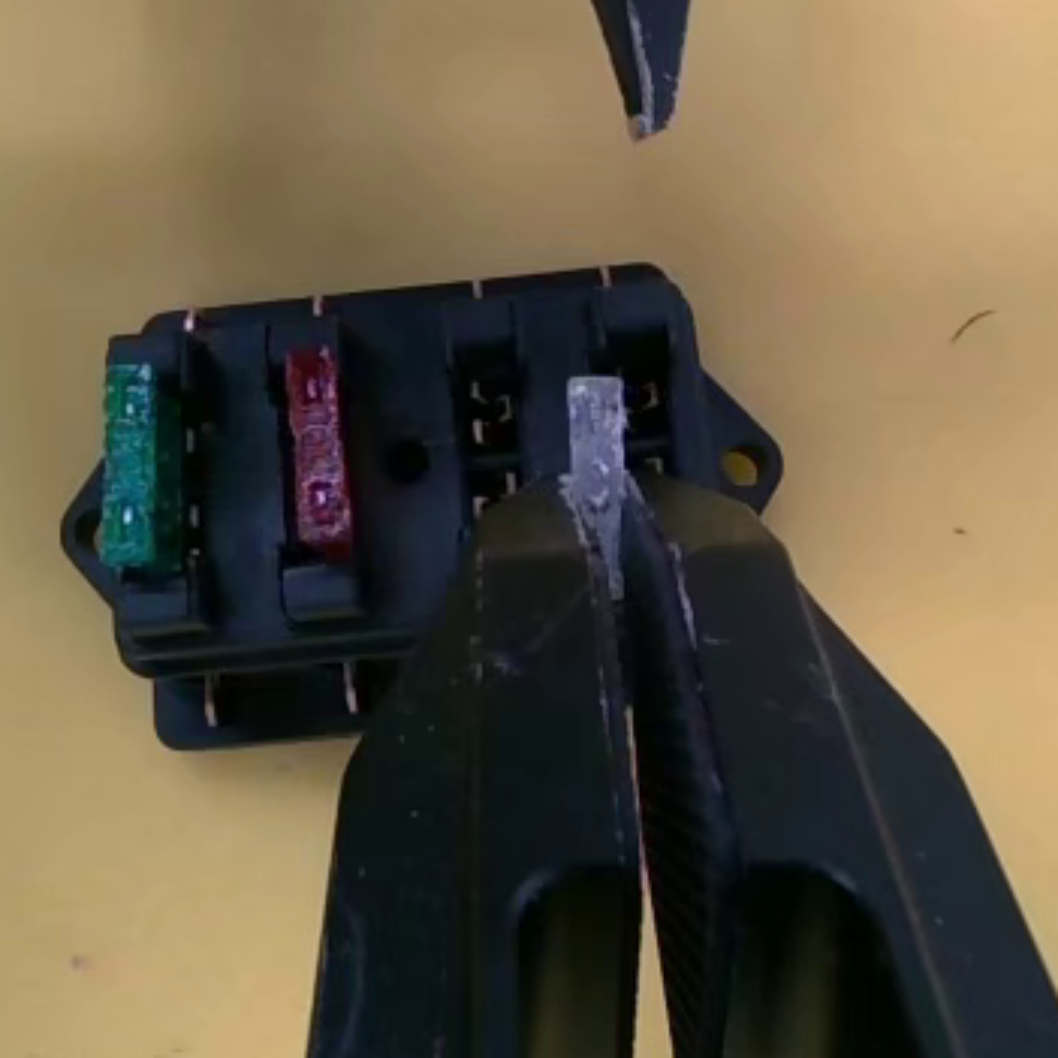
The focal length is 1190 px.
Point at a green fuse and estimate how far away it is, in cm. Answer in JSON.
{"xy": [143, 510], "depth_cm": 12.0}
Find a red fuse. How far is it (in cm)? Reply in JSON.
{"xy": [324, 498], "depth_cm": 12.3}
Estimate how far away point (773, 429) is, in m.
0.145
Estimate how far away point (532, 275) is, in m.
0.138
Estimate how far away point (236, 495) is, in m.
0.127
